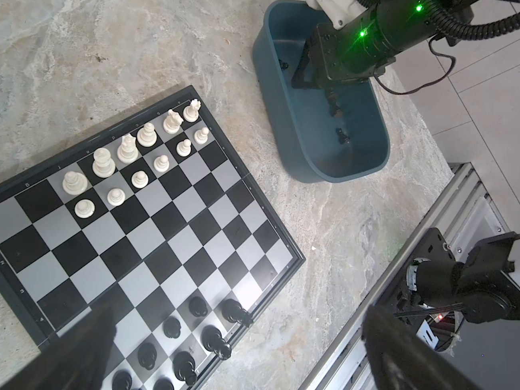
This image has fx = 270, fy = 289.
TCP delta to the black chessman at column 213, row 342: left 0.022 metres, down 0.173 metres, forward 0.101 metres
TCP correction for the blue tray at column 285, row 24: right 0.077 metres, up 0.085 metres
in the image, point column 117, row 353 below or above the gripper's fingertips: below
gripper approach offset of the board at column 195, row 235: 0.167 metres
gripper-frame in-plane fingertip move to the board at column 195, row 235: left 0.045 metres, down 0.105 metres
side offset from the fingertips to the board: left 0.045 metres
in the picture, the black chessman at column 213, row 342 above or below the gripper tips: below
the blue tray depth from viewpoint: 0.414 metres
